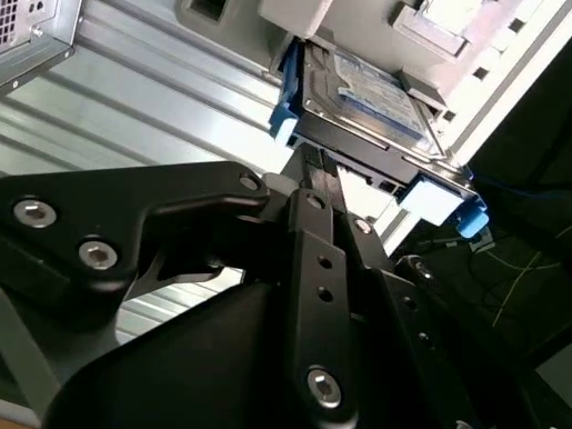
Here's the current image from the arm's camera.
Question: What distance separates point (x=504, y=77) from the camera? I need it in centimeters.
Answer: 34 cm

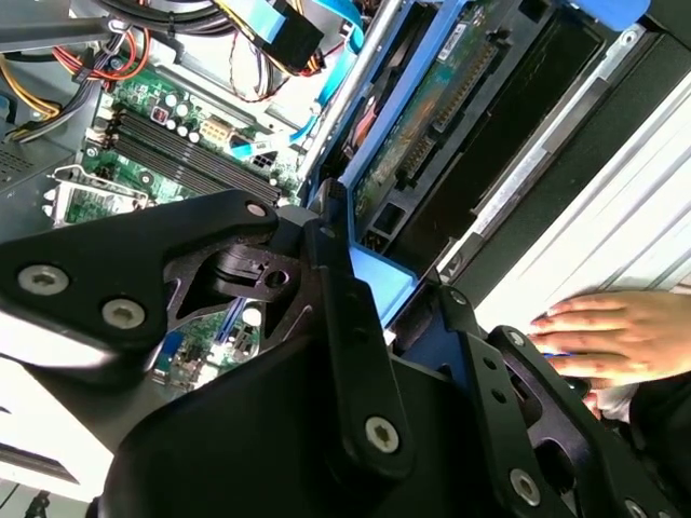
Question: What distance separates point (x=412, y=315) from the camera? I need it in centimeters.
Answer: 13 cm

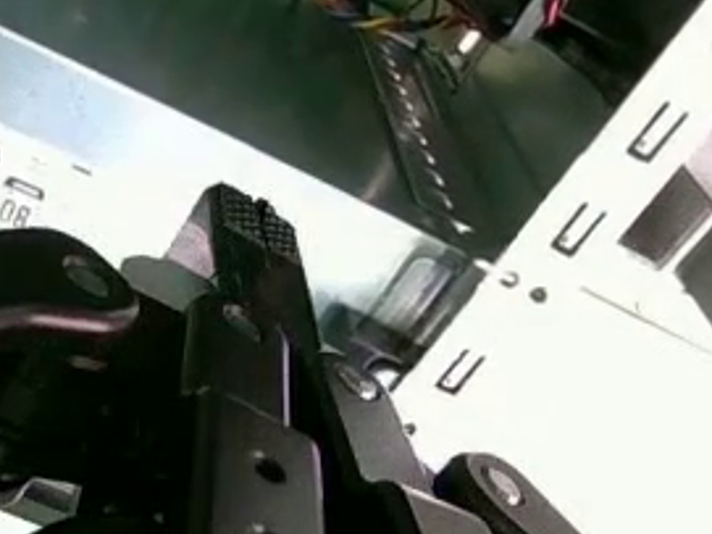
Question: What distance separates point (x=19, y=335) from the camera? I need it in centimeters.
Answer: 10 cm

